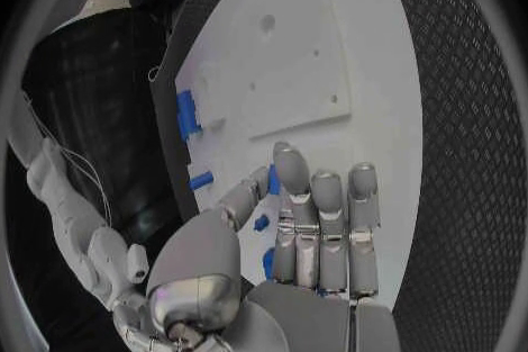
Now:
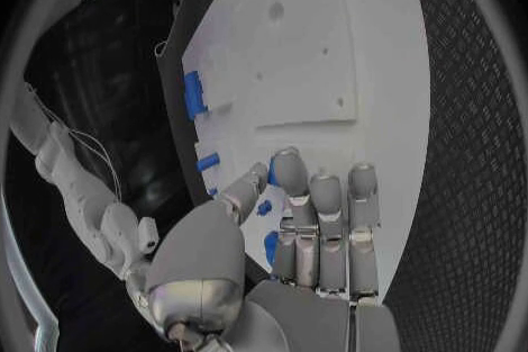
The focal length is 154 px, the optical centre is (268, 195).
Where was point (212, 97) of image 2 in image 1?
[206, 114]
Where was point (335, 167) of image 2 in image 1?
[334, 167]
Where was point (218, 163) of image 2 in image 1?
[211, 182]
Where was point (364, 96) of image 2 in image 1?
[356, 91]
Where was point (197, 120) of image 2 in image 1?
[189, 141]
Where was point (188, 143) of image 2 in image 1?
[180, 165]
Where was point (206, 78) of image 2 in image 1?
[199, 96]
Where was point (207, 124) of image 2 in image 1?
[200, 143]
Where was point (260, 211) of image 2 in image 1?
[256, 227]
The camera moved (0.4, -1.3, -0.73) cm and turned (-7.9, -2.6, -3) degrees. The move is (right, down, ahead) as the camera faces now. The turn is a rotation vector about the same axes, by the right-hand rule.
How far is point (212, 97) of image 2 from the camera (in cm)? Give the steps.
In image 1: (206, 114)
Lens distortion: too large to triangulate
Estimated depth ≈ 19.4 cm
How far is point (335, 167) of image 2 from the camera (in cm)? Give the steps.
In image 1: (334, 167)
Lens distortion: small
Corrected for the turn = (334, 167) rotated by (7.9, 2.6, 3) degrees = (347, 147)
Disparity in y = 147 − 167 = -20 px
Pixels from centre = 147 − 195 = -48 px
Depth = (focal length × move down − pixels from centre × move ahead) / disparity = (154 × (-1.3) − (-48) × (-0.73)) / (-20) = (-200.2 − 35.04) / (-20) = -235.24 / (-20) = 11.8 cm
